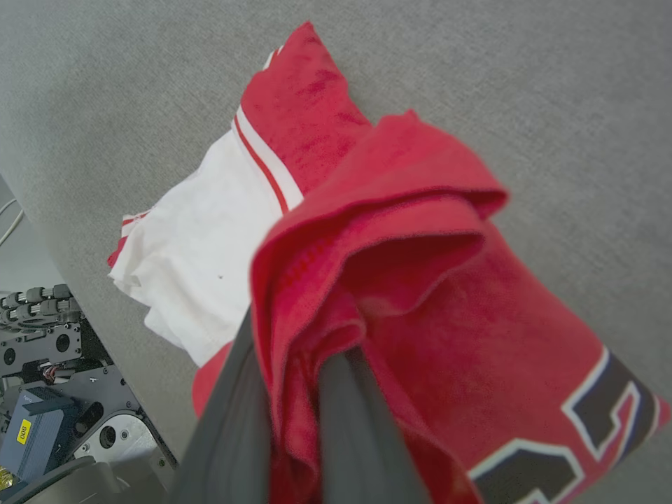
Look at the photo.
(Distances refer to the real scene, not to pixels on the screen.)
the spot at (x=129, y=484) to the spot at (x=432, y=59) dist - 49.7 cm.
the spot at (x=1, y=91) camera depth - 28.3 cm.
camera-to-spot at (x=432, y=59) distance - 19.9 cm.
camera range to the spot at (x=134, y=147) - 22.8 cm.
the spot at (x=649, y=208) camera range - 16.6 cm.
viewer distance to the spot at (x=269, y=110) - 17.7 cm.
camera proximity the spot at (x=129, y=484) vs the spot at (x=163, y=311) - The spot at (x=163, y=311).
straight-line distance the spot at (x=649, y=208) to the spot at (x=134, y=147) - 29.6 cm.
